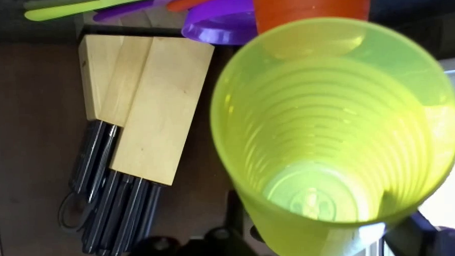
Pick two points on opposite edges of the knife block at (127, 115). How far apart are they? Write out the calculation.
True span ≈ 19.5 cm
Edge pixels: (112, 169), (149, 37)
Span in the image = √((149 − 112)² + (169 − 37)²) = 137 px
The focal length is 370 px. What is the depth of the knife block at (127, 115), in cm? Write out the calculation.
Distance = focal length × true span / span in the image = 370 × 19.5 / 137 = 52.7 cm
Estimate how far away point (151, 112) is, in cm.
54.0
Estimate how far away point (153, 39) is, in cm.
53.1
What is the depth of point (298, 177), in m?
0.192
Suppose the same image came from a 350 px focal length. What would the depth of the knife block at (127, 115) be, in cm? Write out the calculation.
Distance = focal length × true span / span in the image = 350 × 19.5 / 137 = 49.8 cm
